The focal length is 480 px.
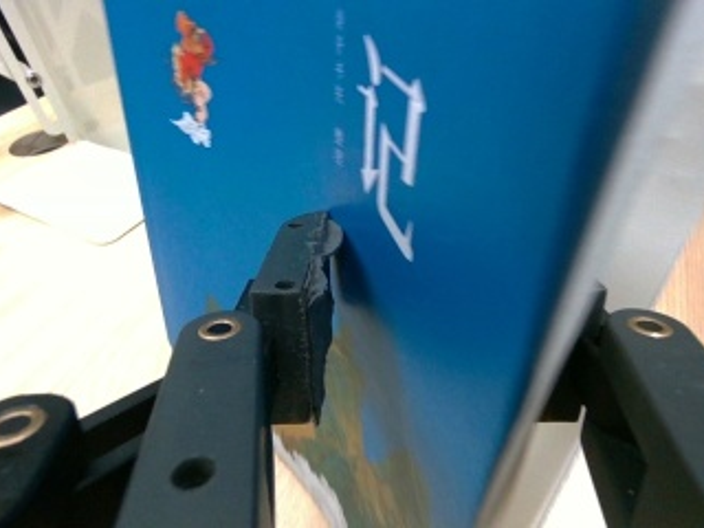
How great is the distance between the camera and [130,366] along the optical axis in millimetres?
227

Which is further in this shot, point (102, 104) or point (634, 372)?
point (102, 104)

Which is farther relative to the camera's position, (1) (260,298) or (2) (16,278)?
(2) (16,278)

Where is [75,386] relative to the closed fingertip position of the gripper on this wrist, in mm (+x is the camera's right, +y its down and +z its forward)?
(-141, 49, 109)

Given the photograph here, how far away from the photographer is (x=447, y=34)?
2.77 inches

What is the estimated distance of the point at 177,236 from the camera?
0.616 ft

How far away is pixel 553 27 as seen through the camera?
59 millimetres

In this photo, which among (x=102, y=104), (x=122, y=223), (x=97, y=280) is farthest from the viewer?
(x=102, y=104)

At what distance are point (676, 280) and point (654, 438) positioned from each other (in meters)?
0.229

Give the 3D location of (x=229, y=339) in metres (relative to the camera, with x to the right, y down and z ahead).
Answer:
(-0.018, 0.011, 0.071)

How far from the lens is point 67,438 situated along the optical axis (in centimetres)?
5.7

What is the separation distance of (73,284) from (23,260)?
0.047 metres

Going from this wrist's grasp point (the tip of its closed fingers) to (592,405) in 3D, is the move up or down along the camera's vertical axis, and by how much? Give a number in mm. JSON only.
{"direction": "down", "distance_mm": 18}

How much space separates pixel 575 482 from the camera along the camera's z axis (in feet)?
0.560

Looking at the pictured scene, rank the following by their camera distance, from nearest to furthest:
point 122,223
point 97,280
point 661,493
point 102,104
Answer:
point 661,493
point 97,280
point 122,223
point 102,104

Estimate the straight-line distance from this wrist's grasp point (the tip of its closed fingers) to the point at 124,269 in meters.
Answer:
0.223

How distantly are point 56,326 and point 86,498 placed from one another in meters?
0.221

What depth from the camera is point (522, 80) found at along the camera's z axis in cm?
6.4

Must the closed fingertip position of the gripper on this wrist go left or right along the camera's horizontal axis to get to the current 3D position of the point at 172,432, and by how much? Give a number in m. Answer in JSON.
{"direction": "left", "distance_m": 0.036}

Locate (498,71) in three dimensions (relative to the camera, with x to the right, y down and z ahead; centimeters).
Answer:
(2.1, -2.7, 6.6)

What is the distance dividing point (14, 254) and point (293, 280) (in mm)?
292

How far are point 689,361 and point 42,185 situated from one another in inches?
15.72

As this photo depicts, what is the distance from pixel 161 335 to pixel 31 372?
2.31 inches

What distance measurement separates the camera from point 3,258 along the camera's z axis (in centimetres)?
29.3

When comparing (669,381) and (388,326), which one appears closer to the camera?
(669,381)

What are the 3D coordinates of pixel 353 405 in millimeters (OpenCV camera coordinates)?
(0, 39, 131)

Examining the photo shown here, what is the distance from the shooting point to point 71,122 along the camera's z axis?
385 mm
